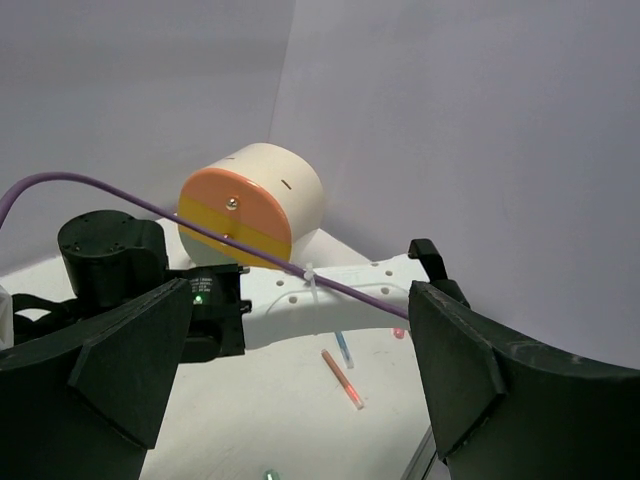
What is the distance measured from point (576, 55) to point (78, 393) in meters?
0.804

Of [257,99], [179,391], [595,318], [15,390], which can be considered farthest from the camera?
[257,99]

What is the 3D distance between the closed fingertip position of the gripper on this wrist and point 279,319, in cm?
20.3

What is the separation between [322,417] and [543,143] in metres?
0.615

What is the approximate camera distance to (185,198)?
2.255 ft

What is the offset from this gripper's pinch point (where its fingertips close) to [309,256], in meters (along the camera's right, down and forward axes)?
(-0.001, 0.013, 0.773)

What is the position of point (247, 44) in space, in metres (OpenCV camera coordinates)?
(-0.141, -0.433, 0.848)

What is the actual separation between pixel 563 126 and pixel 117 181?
0.835 metres

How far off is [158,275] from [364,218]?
29.20 inches

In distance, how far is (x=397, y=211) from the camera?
933 mm

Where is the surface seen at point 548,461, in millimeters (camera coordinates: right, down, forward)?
(39, 36, 65)

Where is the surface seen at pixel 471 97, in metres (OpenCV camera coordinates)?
(0.305, -0.281, 0.748)

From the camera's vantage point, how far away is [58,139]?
2.095 feet

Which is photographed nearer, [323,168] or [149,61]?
[149,61]

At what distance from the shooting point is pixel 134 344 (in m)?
0.104

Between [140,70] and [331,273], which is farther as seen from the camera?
[140,70]

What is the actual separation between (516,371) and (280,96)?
1.031 m

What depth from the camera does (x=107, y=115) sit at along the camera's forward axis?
0.685 meters

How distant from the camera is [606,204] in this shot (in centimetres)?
68.2

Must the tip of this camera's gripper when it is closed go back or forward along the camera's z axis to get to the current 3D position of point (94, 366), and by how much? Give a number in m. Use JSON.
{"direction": "back", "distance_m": 0.064}

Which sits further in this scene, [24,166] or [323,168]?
[323,168]

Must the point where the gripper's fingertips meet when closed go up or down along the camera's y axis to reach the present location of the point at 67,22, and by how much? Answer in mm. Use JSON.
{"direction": "up", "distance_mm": 337}

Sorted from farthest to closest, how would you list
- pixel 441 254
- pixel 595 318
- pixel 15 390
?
pixel 441 254
pixel 595 318
pixel 15 390

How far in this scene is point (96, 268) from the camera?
27.3 cm

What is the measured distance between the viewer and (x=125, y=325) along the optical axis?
0.322 feet

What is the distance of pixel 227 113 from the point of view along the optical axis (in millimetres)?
913

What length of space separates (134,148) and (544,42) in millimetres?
761
